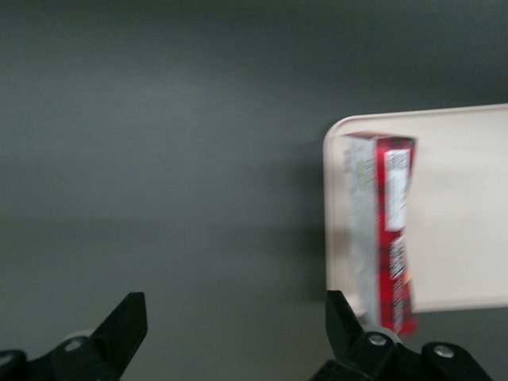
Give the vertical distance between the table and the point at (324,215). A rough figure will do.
0 centimeters
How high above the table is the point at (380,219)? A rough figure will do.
10 centimeters
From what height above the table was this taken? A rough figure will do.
38 centimeters
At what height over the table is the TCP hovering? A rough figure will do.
23 centimeters
